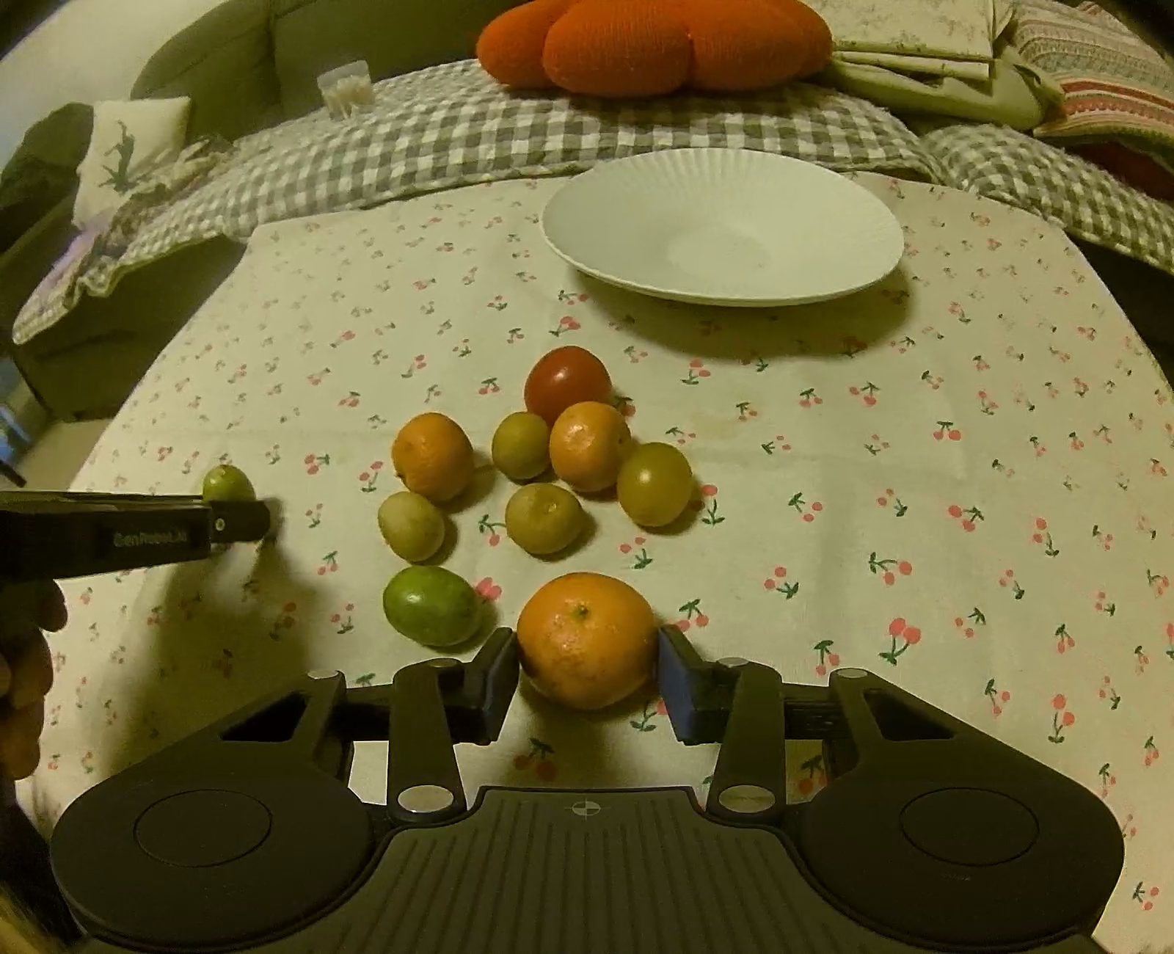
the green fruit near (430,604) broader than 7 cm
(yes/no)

No.

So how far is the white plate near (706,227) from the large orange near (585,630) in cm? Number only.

30.0

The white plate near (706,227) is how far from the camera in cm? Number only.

32.3

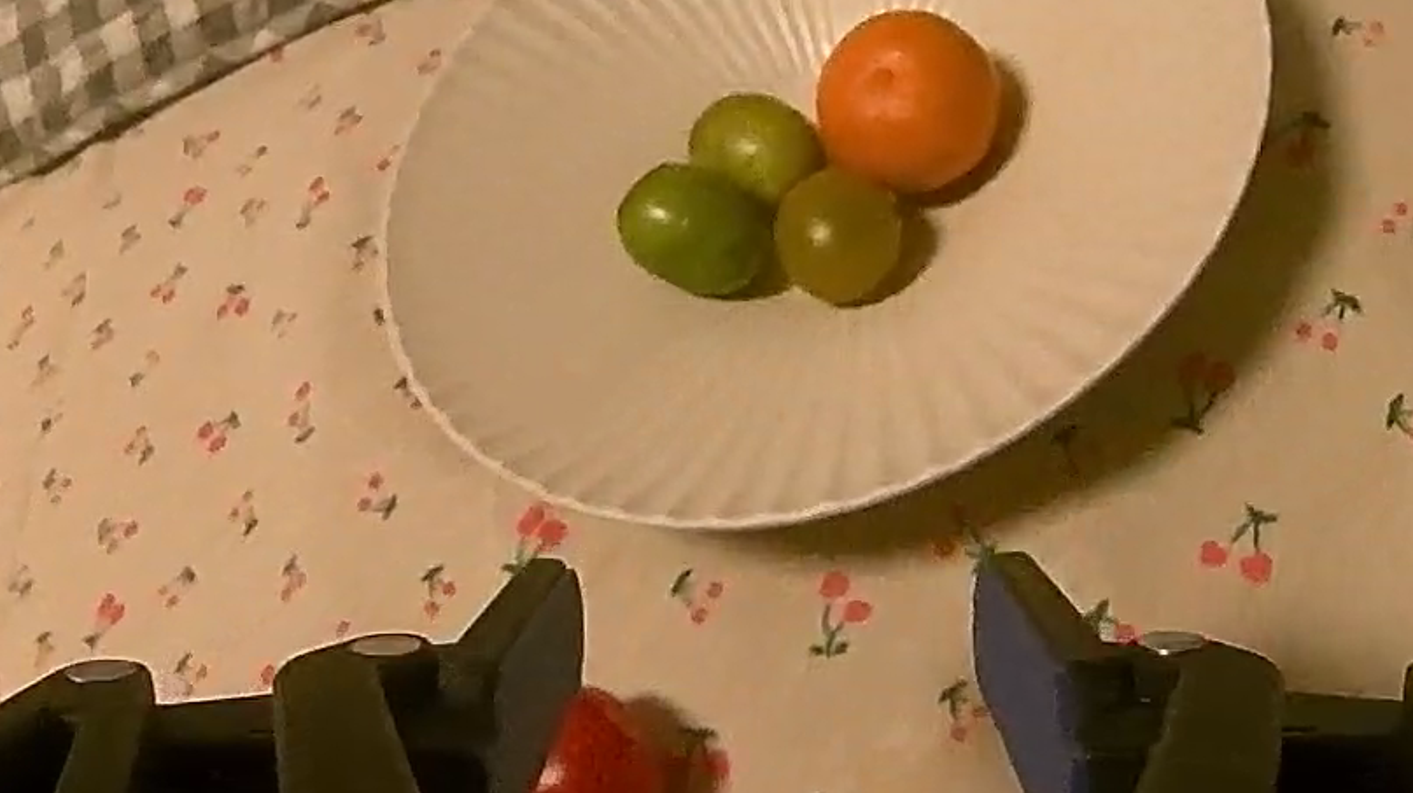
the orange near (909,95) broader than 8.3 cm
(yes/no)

No.

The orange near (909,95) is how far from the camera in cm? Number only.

28.3

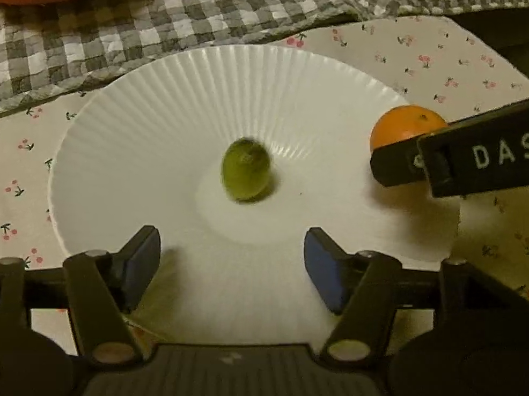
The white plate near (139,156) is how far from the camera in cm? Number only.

22.3

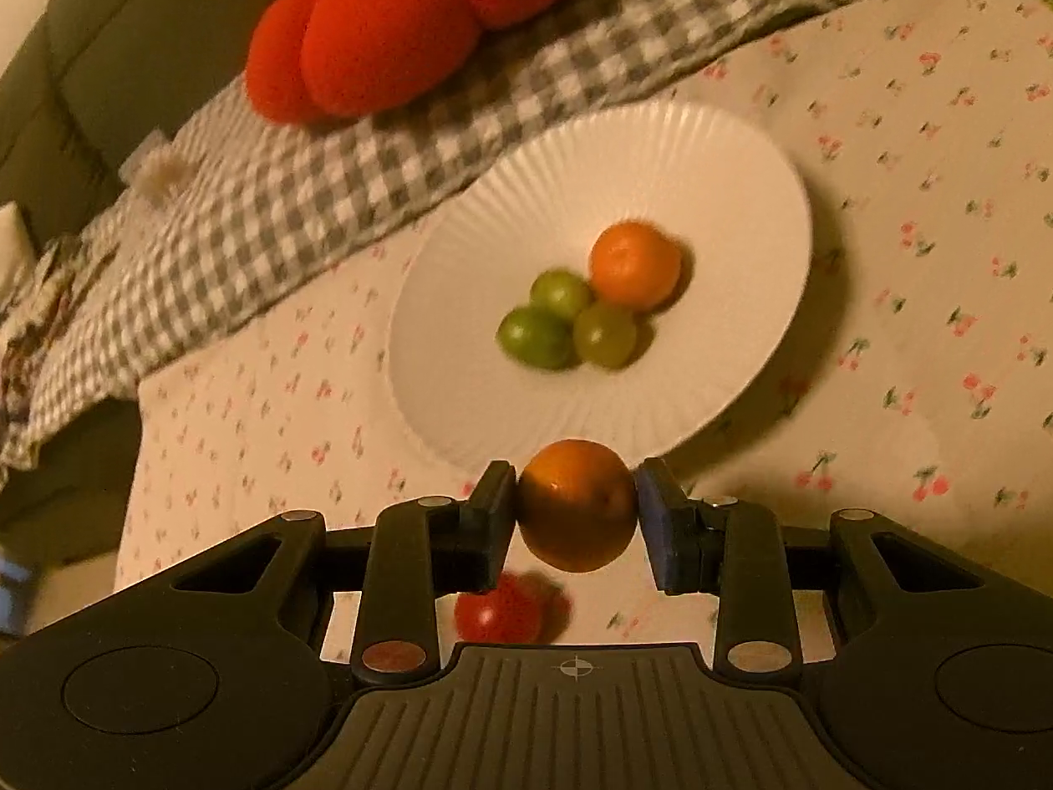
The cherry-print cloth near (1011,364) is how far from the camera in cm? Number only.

19.9

